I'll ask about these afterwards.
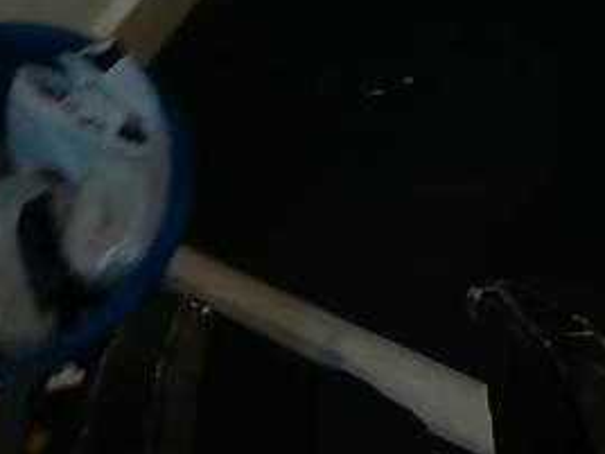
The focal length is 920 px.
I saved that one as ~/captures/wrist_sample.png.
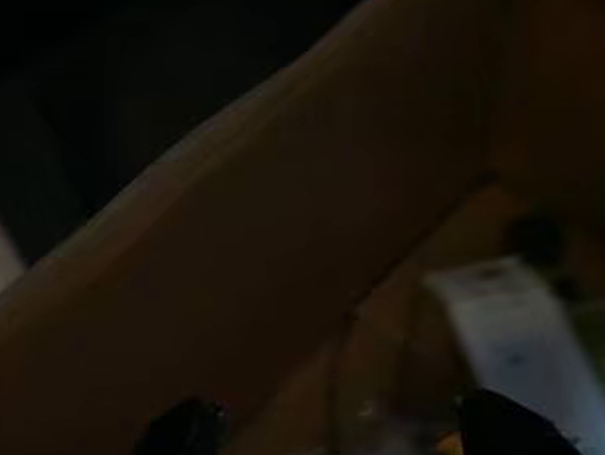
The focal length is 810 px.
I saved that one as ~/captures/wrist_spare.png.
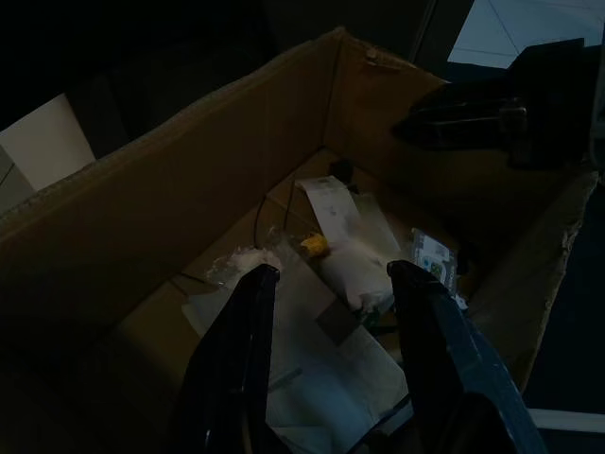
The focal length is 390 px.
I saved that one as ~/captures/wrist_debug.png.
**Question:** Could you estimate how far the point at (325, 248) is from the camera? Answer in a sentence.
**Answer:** Along the camera's viewing axis, the point at (325, 248) is 0.387 m out.

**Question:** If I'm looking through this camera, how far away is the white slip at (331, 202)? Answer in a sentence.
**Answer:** From the viewpoint of this photo, the white slip at (331, 202) is 0.421 m away.

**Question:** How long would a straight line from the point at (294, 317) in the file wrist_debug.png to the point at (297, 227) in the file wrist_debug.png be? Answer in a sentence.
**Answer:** The vector from the point at (294, 317) in the file wrist_debug.png to the point at (297, 227) in the file wrist_debug.png has a length of 0.106 m.

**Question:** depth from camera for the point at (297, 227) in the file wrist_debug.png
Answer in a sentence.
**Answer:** The range from the camera to the point at (297, 227) in the file wrist_debug.png is 0.426 m.

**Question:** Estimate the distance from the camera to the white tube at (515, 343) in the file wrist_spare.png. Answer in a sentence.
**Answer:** The white tube at (515, 343) in the file wrist_spare.png sits 0.358 m from the camera.

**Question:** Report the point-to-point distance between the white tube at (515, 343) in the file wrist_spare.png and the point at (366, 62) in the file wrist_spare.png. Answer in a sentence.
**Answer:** Measured in 3D, the distance from the white tube at (515, 343) in the file wrist_spare.png to the point at (366, 62) in the file wrist_spare.png is 0.137 m.

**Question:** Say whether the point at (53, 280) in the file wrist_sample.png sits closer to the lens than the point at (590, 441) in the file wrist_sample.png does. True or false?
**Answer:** False.

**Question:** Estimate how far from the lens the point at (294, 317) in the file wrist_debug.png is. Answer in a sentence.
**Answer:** The image puts the point at (294, 317) in the file wrist_debug.png at a depth of 0.360 m.

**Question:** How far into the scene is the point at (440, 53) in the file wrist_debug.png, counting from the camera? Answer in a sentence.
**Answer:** Relative to the camera, the point at (440, 53) in the file wrist_debug.png sits at a depth of 0.532 m.

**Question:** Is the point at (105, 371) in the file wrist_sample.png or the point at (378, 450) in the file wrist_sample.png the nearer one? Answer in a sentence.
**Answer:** Of the point at (105, 371) in the file wrist_sample.png and the point at (378, 450) in the file wrist_sample.png, the camera is closer to the point at (105, 371) in the file wrist_sample.png.

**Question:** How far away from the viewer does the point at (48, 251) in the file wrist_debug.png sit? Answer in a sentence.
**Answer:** The image puts the point at (48, 251) in the file wrist_debug.png at a depth of 0.251 m.

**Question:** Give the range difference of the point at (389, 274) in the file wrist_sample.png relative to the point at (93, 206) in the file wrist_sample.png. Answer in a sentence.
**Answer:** The depth of the point at (389, 274) in the file wrist_sample.png minus the depth of the point at (93, 206) in the file wrist_sample.png comes out to 0.237 m.

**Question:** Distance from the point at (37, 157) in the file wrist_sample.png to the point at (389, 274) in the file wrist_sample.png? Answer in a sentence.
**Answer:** The direct distance between the point at (389, 274) in the file wrist_sample.png and the point at (37, 157) in the file wrist_sample.png works out to 0.359 m.

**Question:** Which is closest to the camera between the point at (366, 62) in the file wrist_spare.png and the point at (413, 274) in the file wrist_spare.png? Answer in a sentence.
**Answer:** The nearer to the camera, of the point at (366, 62) in the file wrist_spare.png and the point at (413, 274) in the file wrist_spare.png, is the point at (366, 62) in the file wrist_spare.png.

